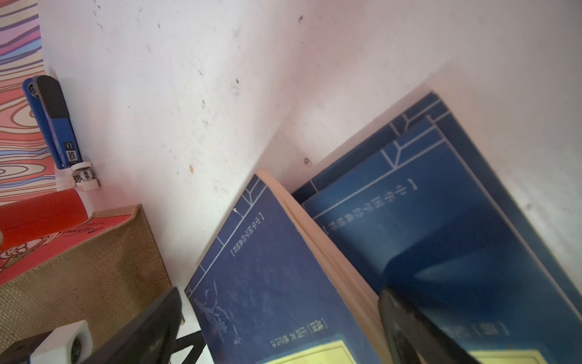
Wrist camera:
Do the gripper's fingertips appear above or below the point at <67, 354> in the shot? The gripper's fingertips appear above the point at <67, 354> in the shot.
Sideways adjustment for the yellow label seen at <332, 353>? Around 2.7cm right.
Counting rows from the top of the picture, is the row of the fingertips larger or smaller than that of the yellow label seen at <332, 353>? The row number is smaller for the fingertips.
